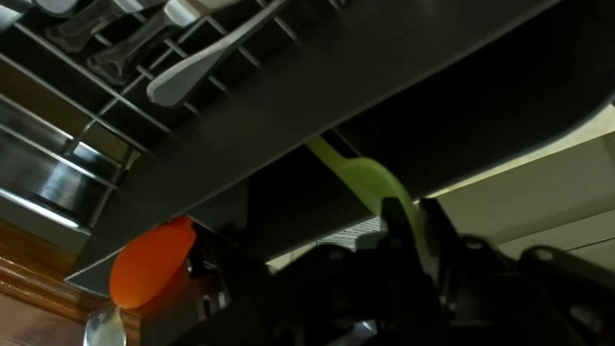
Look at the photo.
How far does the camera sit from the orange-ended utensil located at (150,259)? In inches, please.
Close to 7.3 in.

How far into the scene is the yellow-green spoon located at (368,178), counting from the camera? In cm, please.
17.4 cm from the camera.

